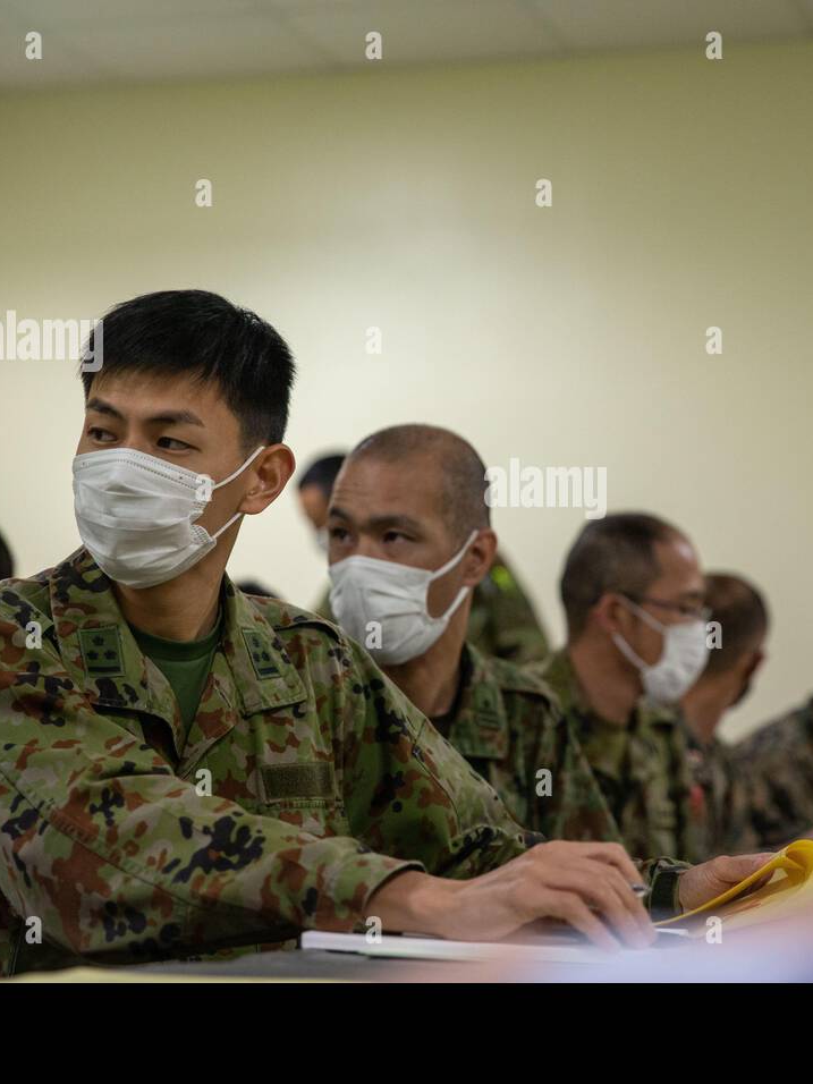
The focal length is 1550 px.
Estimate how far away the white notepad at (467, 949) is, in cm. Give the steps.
Edges: (298, 942), (589, 956)
Physical size: about 15.7 cm
Apparent size = sqrt((589 - 298)^2 + (956 - 942)^2) = 291 px
Depth = focal length * physical size / apparent size = 1550 * 15.7 / 291 = 83.6 cm
